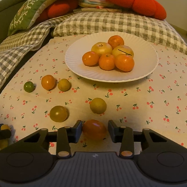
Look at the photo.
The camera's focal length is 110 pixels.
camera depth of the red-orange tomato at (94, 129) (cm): 12.9
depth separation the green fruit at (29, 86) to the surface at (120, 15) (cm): 12.2
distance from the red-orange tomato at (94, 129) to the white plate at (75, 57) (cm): 17.2
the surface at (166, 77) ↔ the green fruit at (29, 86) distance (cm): 33.2
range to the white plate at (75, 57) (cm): 23.6
